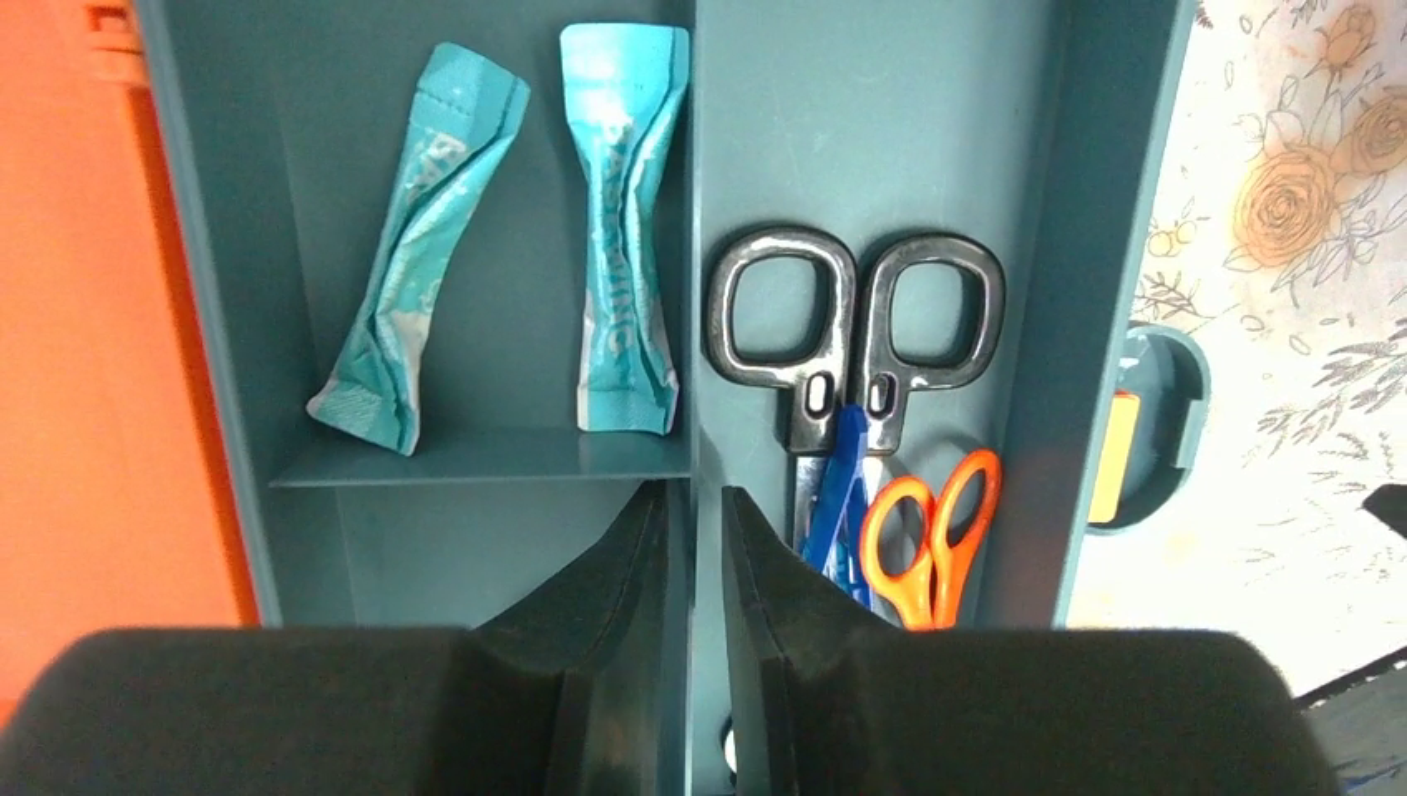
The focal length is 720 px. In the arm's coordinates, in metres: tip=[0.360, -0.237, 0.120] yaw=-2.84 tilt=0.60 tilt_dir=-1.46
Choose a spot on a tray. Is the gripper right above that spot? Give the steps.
Tray: at (896, 116)
Spot straight below the gripper: (693, 484)
Error right in the picture ≈ 0.039 m
Error up in the picture ≈ 0.075 m
Picture right, in the arm's axes = (cos(yaw), sin(yaw)) = (cos(-2.84), sin(-2.84)) = (-0.955, -0.297)
Picture up, in the arm's axes = (-sin(yaw), cos(yaw)) = (0.297, -0.955)
Move = error right × picture right + error up × picture up = 0.039 × (-0.955, -0.297) + 0.075 × (0.297, -0.955) = (-0.015, -0.083) m
Goal = tip + move = (0.360, -0.237) + (-0.015, -0.083) = (0.345, -0.320) m
Length of the move = √((-0.015)² + (-0.083)²) = 0.084 m
Lined up (within 0.02 m)? 0.084 ≥ 0.02, so no
